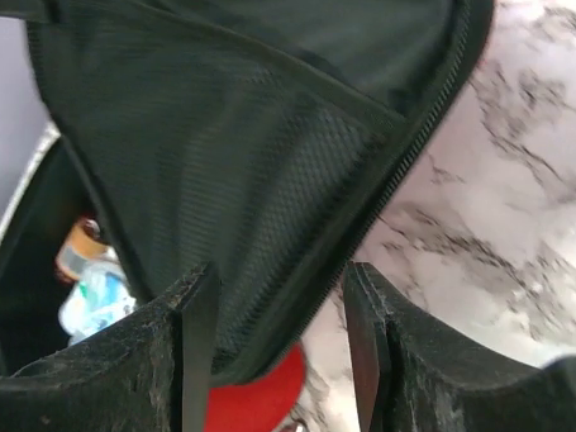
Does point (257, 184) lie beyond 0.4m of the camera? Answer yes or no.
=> no
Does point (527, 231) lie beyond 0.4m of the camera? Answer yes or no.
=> no
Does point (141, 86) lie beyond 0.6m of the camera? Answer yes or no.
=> no
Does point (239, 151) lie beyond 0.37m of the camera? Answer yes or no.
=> no
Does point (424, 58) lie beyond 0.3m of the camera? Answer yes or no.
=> no
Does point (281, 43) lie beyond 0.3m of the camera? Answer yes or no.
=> no
